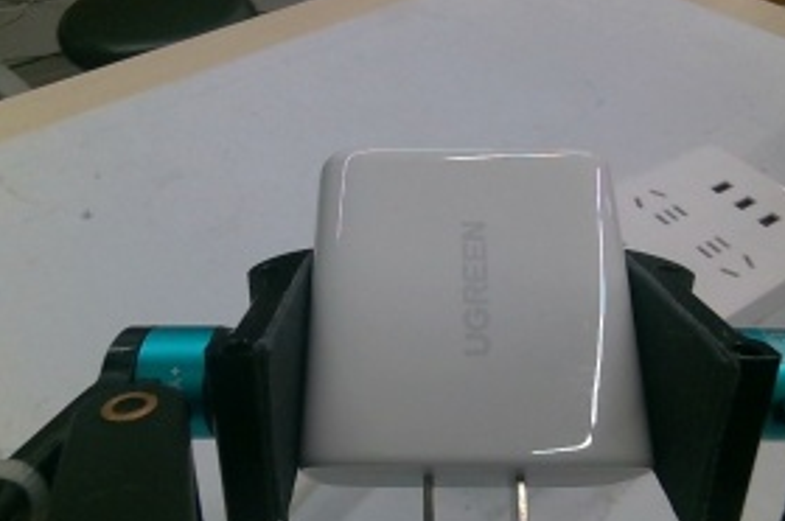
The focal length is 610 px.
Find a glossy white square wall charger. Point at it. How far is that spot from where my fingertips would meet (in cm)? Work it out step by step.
Where the fingertips would meet: at (461, 331), depth ≈ 11.4 cm
Glossy white square wall charger: at (472, 390), depth ≈ 9.0 cm
Forward = object depth − fingertip depth = 9.0 − 11.4 = -2.4 cm
Right of the fingertips ≈ 0.0 cm
Down from the fingertips ≈ 0.7 cm
Distance = √(forward² + right² + down²) = √((-2.4)² + 0.0² + 0.7²) = 2.5 cm
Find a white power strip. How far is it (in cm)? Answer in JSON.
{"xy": [713, 217], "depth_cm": 29.1}
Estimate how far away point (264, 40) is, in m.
0.452
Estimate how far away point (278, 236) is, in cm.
30.7
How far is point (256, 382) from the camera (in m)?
0.075
